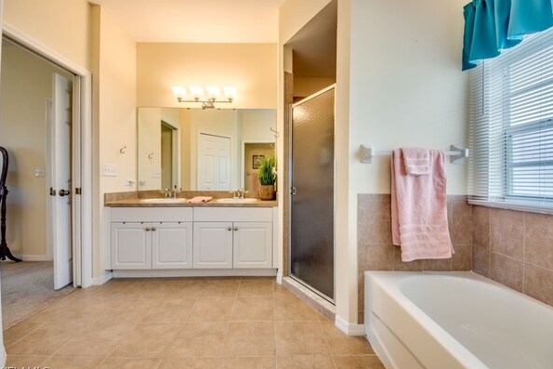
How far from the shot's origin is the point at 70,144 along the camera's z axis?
2.41 metres

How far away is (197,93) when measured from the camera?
2.99 m

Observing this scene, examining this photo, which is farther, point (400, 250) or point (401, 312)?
point (400, 250)

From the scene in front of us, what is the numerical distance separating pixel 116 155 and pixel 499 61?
3.45m

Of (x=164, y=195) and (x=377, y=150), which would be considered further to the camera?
(x=164, y=195)

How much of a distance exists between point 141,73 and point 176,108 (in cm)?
58

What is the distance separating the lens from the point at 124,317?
1.88m

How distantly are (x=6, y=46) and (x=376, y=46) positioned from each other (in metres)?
4.37

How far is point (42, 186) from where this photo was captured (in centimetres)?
314

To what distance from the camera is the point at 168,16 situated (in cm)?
252

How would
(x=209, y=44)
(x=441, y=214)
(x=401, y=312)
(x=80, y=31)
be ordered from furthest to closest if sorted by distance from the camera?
(x=209, y=44)
(x=80, y=31)
(x=441, y=214)
(x=401, y=312)

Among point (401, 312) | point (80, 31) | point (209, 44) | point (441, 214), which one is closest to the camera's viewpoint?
point (401, 312)

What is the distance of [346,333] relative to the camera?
1639 millimetres

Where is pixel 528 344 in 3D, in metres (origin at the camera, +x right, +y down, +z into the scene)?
(1.30, 0.83, 1.19)

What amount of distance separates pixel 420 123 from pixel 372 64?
1.75 ft

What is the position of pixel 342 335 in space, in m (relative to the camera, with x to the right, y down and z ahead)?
(0.46, 1.04, 1.63)

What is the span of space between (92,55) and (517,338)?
395 cm

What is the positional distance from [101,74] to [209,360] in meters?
2.73

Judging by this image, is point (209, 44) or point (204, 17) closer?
point (204, 17)

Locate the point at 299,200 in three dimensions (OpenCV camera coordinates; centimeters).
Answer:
(23, 15, 228)

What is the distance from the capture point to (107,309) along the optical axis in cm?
199

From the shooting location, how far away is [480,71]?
1.61m

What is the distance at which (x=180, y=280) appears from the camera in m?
2.59
